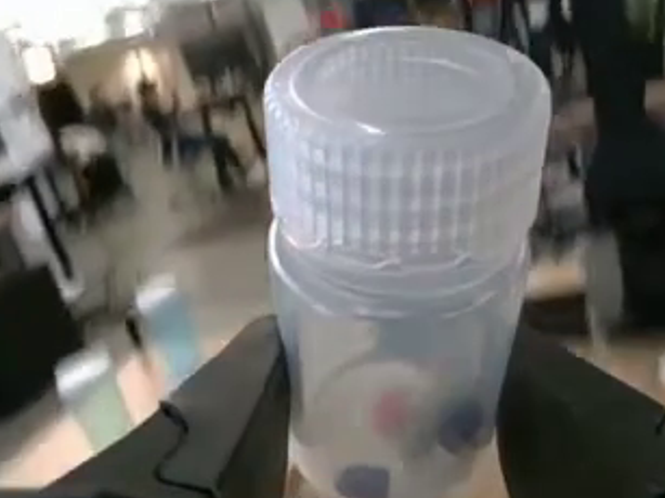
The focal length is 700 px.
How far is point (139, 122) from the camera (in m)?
4.90
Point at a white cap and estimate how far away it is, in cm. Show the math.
Position in the image: (408, 107)
Edge pixels: (269, 147), (544, 147)
Size in the image = 544 - 269 = 275 px
Physical size ≈ 3.0 cm
Distance from the camera = focal length * physical size / size in the image = 700 * 3.0 / 275 = 7.6 cm
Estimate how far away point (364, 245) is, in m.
0.08
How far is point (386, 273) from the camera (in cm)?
7.9
